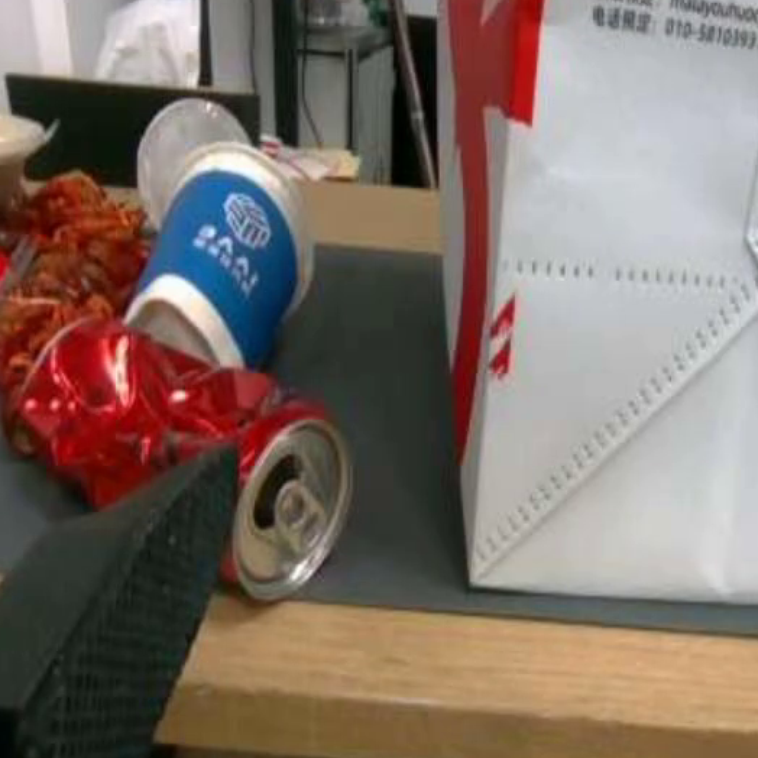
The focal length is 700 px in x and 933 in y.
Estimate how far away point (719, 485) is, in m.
0.25
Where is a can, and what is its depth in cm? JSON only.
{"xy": [229, 269], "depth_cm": 35.6}
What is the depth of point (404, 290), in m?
0.54
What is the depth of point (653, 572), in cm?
26.1
